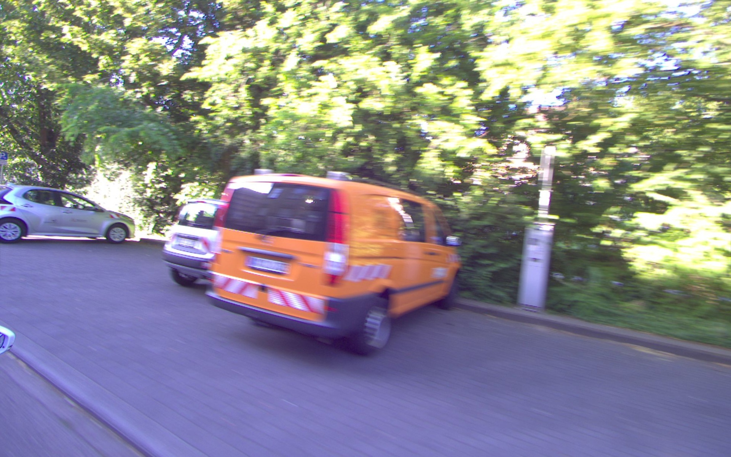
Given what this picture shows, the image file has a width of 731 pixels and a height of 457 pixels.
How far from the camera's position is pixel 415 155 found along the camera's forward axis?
847cm

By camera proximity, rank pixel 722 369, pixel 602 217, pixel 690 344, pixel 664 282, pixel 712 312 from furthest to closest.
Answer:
1. pixel 602 217
2. pixel 664 282
3. pixel 712 312
4. pixel 690 344
5. pixel 722 369

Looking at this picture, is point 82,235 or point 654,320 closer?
point 654,320

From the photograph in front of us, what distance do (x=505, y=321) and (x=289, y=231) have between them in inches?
183

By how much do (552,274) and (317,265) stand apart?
7.18 meters

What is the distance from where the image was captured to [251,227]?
15.0ft

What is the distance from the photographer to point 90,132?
362 inches

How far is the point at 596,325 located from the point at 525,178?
4943 millimetres

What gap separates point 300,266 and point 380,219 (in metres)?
1.09

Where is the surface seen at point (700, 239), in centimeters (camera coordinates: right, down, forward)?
(597, 2, 672)

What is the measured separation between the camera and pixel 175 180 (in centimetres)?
1398

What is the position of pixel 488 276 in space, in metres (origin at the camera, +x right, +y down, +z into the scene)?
(2.46, 0.74, 7.63)

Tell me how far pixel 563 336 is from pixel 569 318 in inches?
43.7

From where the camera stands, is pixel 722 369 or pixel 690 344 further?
pixel 690 344

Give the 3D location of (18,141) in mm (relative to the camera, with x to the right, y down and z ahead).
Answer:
(-17805, -4776, 19203)

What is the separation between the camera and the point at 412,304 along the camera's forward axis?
5.24 meters

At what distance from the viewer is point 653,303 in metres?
7.26

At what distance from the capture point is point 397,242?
14.9 ft

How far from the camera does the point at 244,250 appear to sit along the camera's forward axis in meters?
4.06

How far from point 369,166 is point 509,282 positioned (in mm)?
4105

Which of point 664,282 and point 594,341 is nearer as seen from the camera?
point 594,341

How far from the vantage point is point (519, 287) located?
8.90 meters

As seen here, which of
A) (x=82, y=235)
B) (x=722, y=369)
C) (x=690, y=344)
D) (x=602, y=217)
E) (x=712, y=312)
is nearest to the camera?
(x=722, y=369)
